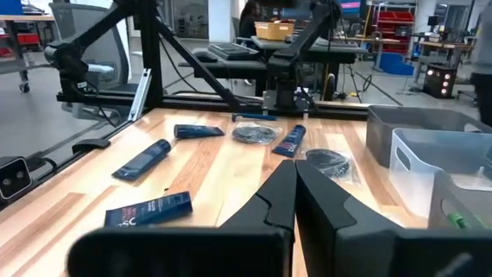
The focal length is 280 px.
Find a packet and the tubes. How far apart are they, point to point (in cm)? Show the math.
Packet: at (327, 160), depth ≈ 52.1 cm
Tubes: at (143, 160), depth ≈ 46.3 cm
Gap in the image plane ≈ 31.8 cm
Depth gap = 52.1 − 46.3 = 5.8 cm
Straight-line distance = √(gap in the image plane² + depth gap²) = √(31.8² + 5.8²) = 32.3 cm
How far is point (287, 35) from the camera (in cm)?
140.4
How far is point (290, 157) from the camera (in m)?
0.541
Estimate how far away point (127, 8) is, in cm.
73.1
